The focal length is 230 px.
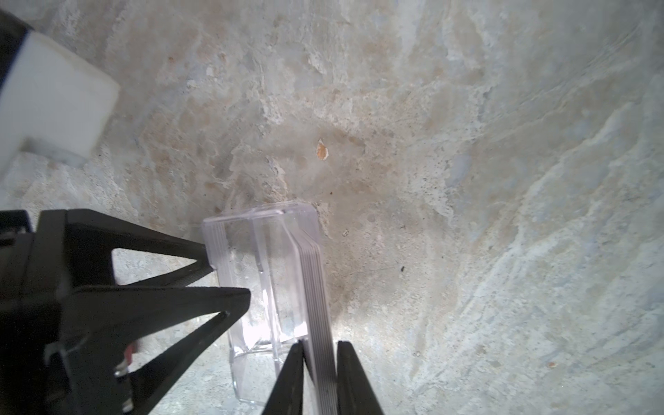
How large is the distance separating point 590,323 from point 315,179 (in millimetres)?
198

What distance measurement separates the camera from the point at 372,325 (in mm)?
170

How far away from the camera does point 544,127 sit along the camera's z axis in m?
0.14

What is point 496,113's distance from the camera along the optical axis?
141 millimetres

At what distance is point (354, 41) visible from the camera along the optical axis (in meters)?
0.15

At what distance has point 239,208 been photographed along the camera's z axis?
0.17 m

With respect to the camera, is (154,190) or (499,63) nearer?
(499,63)

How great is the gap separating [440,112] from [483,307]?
12.3cm

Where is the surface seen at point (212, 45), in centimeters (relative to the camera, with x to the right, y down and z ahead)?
(-7.4, -11.4, 15.9)

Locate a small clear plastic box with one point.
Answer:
[258, 273]

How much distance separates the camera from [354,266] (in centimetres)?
16.6

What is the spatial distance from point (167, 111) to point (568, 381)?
12.98 inches

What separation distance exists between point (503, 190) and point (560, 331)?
0.10 meters

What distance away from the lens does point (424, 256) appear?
6.22 inches

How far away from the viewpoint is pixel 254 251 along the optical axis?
0.563 ft

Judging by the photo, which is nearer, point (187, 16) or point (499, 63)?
point (499, 63)

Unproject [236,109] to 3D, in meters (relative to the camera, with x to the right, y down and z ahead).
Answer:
(-0.059, -0.075, 0.163)
